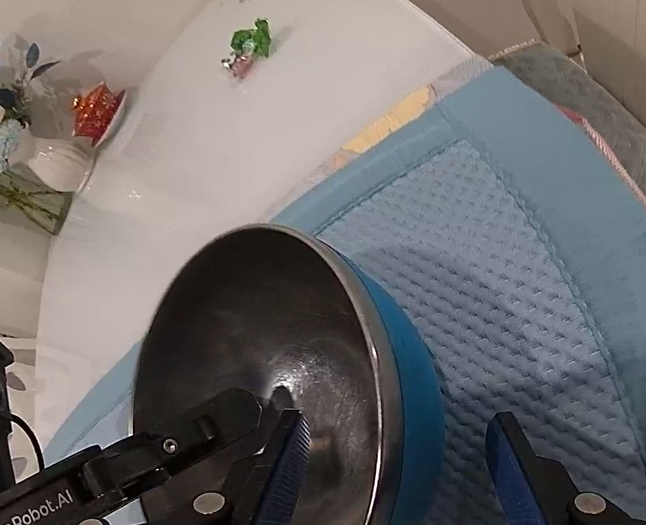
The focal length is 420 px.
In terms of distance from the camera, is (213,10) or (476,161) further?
(213,10)

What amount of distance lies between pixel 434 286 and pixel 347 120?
12.7 centimetres

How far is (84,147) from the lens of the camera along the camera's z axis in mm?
679

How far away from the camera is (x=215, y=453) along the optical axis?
0.14 metres

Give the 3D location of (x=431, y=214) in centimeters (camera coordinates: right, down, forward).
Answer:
(4.1, -1.9, 15.7)

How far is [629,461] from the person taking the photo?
3.31 inches

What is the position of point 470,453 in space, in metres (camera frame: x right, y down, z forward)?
(0.046, 0.060, 0.118)

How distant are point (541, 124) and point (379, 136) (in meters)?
0.09

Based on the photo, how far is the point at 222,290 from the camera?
0.503 ft

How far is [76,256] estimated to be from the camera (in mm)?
560

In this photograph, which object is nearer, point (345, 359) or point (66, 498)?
point (66, 498)

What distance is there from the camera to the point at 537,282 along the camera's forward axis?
0.398 ft

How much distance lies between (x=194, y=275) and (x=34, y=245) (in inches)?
33.74

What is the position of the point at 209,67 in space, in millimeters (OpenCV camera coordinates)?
(-136, -225, 440)

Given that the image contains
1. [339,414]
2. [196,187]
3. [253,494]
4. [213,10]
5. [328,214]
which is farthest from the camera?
[213,10]

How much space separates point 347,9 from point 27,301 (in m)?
0.83

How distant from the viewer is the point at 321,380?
148 mm

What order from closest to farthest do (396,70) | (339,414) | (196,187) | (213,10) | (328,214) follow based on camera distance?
(339,414) → (328,214) → (396,70) → (196,187) → (213,10)

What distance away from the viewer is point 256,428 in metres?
0.15

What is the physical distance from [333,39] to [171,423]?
273 millimetres

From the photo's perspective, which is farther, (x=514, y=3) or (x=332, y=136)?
(x=514, y=3)

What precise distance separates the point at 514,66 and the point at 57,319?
29.83 inches

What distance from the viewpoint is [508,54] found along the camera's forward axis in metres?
0.53
